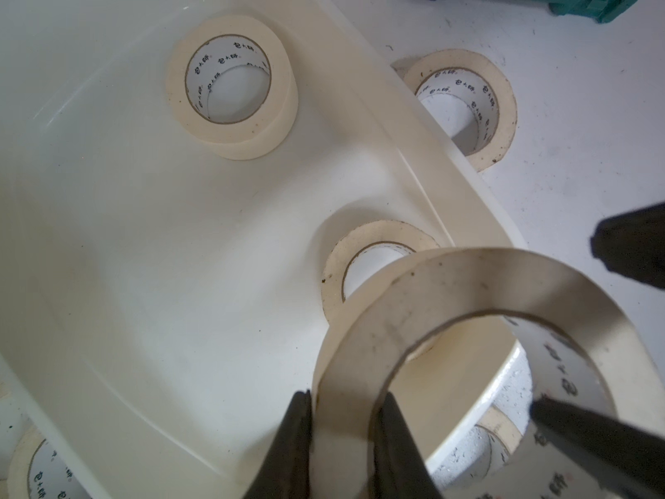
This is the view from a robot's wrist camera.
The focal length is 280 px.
> Can I get the width of the cream art tape roll seen at (230, 42) (m)? Number only.
0.113
> Find the depth of the cream art tape roll seen at (230, 42). (in m) Number only.
0.265
